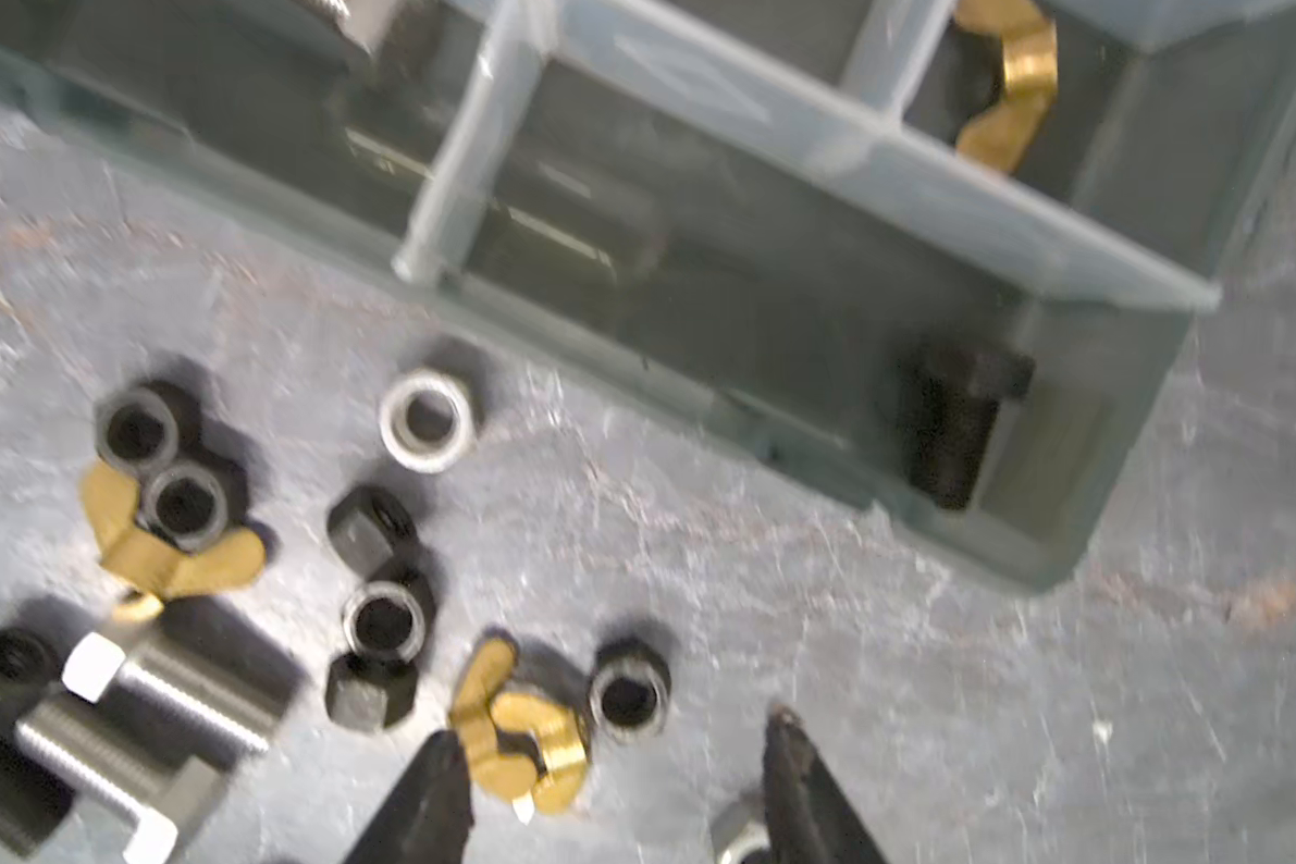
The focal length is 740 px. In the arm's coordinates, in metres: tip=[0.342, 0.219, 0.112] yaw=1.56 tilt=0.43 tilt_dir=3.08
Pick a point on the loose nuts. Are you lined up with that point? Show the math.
Loose nuts: pixel (426, 420)
Going straight down, the gripper lands at: (603, 551)
Offset right in the picture: about -0.048 m
Offset up in the picture: about 0.033 m
Picture right, in the arm's axes = (cos(yaw), sin(yaw)) = (cos(1.56), sin(1.56)) = (0.011, 1.000)
Picture up, in the arm's axes = (-sin(yaw), cos(yaw)) = (-1.000, 0.011)
Move = offset right * picture right + offset up * picture up = -0.048 * (0.011, 1.000) + 0.033 * (-1.000, 0.011) = (-0.034, -0.048) m
Goal = tip + move = (0.342, 0.219) + (-0.034, -0.048) = (0.308, 0.171) m
Length of the move = sqrt((-0.034)^2 + (-0.048)^2) = 0.059 m
Lined up (within 0.02 m)? 0.059 >= 0.02, so no
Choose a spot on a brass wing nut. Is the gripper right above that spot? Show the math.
Brass wing nut: pixel (560, 747)
Going straight down, the gripper lands at: (603, 551)
Offset right in the picture: about -0.012 m
Offset up in the picture: about -0.045 m
Picture right, in the arm's axes = (cos(yaw), sin(yaw)) = (cos(1.56), sin(1.56)) = (0.011, 1.000)
Picture up, in the arm's axes = (-sin(yaw), cos(yaw)) = (-1.000, 0.011)
Move = offset right * picture right + offset up * picture up = -0.012 * (0.011, 1.000) + (-0.045) * (-1.000, 0.011) = (0.045, -0.012) m
Goal = tip + move = (0.342, 0.219) + (0.045, -0.012) = (0.387, 0.207) m
Length of the move = sqrt(0.045^2 + (-0.012)^2) = 0.047 m
Lined up (within 0.02 m)? 0.047 >= 0.02, so no
